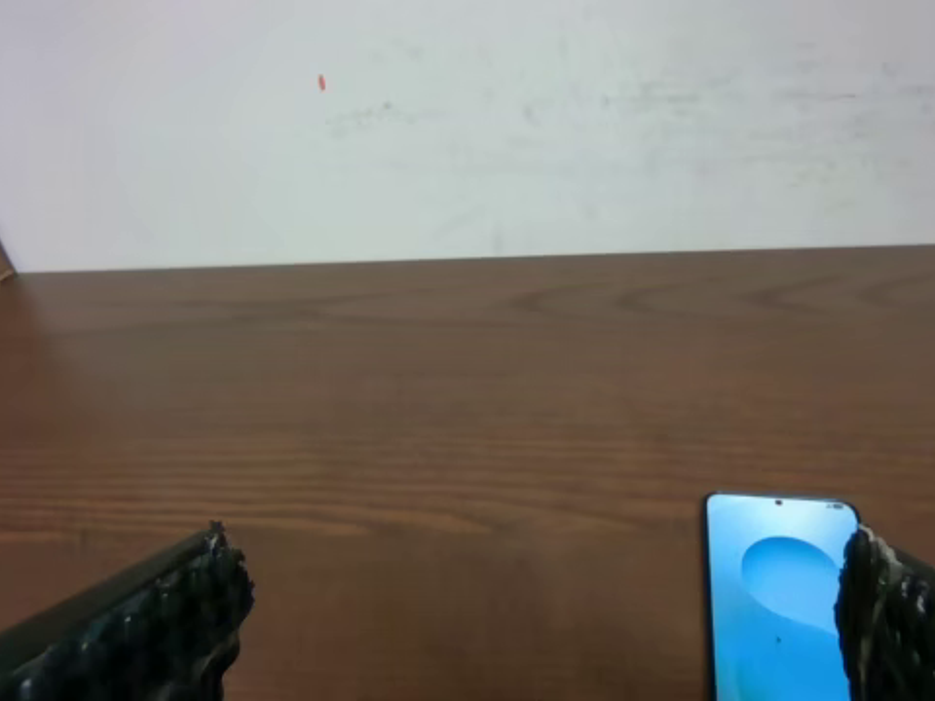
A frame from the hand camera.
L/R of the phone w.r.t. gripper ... right
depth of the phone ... 0.302 m
